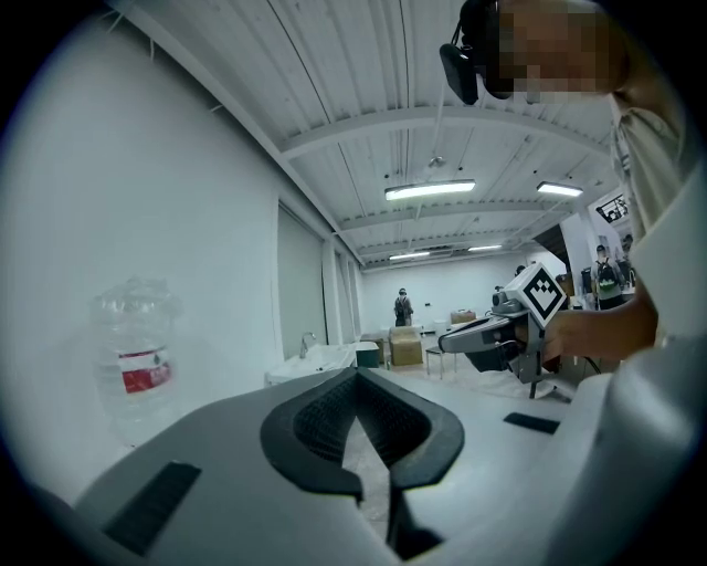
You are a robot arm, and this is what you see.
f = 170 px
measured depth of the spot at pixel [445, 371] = 245 cm
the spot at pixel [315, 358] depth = 171 cm
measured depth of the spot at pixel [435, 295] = 475 cm
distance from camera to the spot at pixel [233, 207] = 102 cm
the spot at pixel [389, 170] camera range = 203 cm
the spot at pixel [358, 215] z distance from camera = 319 cm
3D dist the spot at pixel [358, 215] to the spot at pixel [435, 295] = 338 cm
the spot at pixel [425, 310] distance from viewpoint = 480 cm
